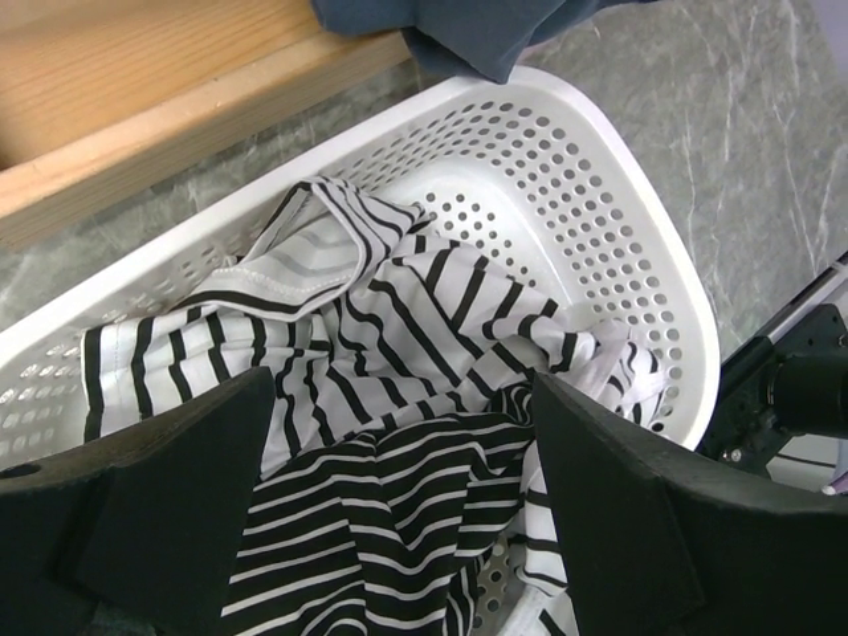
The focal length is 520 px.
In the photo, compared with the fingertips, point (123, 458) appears lower.
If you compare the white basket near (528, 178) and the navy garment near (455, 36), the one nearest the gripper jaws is the navy garment.
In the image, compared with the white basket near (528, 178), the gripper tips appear lower.
